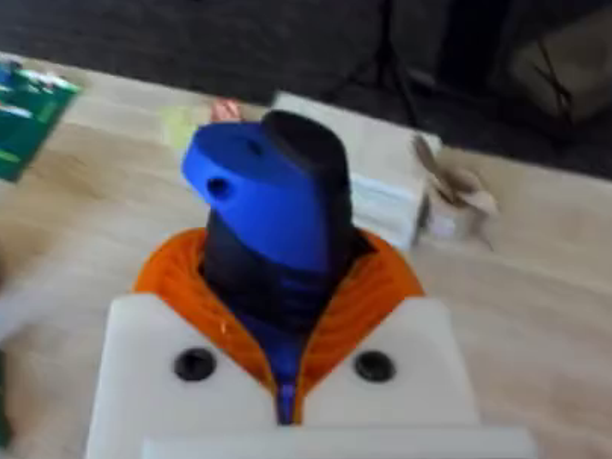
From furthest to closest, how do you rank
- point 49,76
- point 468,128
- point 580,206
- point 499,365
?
point 468,128 > point 49,76 > point 580,206 > point 499,365

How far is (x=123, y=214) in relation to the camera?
2.138 feet

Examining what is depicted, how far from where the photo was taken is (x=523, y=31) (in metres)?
2.218

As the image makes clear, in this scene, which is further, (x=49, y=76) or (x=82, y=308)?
(x=49, y=76)

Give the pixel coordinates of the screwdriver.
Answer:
[271, 218]

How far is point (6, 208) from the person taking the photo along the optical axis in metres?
0.657

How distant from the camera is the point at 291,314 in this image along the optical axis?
0.158m

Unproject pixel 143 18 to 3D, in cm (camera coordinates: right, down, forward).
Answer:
(-67.6, -87.5, 226.1)

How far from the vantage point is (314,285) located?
0.519 ft

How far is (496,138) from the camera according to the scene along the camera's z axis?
1.895 m

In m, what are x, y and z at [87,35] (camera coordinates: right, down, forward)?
(-0.891, -0.791, 2.206)

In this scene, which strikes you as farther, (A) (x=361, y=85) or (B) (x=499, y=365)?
(A) (x=361, y=85)

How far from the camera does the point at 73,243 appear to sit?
24.83 inches

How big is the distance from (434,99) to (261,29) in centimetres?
76.0

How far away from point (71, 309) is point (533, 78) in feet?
5.838

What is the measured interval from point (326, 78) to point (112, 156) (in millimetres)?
1494

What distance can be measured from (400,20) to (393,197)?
6.219ft

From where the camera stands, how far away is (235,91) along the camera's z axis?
2041 mm
